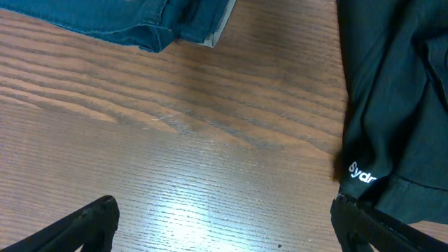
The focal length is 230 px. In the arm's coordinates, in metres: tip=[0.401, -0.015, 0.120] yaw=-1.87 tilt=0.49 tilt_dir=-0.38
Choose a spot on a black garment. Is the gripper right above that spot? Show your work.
Black garment: at (394, 30)
Where the gripper would land: (219, 164)
Gap right in the picture ≈ 0.160 m
Gap up in the picture ≈ 0.127 m
Picture right, in the arm's axes = (cos(yaw), sin(yaw)) = (cos(-1.87), sin(-1.87)) = (-0.295, -0.956)
Picture up, in the arm's axes = (-sin(yaw), cos(yaw)) = (0.956, -0.295)
Move = gap right * picture right + gap up * picture up = 0.160 * (-0.295, -0.956) + 0.127 * (0.956, -0.295) = (0.074, -0.190) m
Target = tip + move = (0.401, -0.015) + (0.074, -0.190) = (0.475, -0.205) m
Length of the move = sqrt(0.074^2 + (-0.190)^2) = 0.204 m
Lined up (within 0.02 m)? 0.204 >= 0.02, so no
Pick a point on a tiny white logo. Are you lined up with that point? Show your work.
Tiny white logo: at (365, 177)
Where the gripper would land: (219, 164)
Gap right in the picture ≈ 0.125 m
Gap up in the picture ≈ -0.006 m
Picture right, in the arm's axes = (cos(yaw), sin(yaw)) = (cos(-1.87), sin(-1.87)) = (-0.295, -0.956)
Picture up, in the arm's axes = (-sin(yaw), cos(yaw)) = (0.956, -0.295)
Move = gap right * picture right + gap up * picture up = 0.125 * (-0.295, -0.956) + (-0.006) * (0.956, -0.295) = (-0.043, -0.118) m
Target = tip + move = (0.401, -0.015) + (-0.043, -0.118) = (0.358, -0.133) m
Length of the move = sqrt((-0.043)^2 + (-0.118)^2) = 0.126 m
Lined up (within 0.02 m)? 0.126 >= 0.02, so no
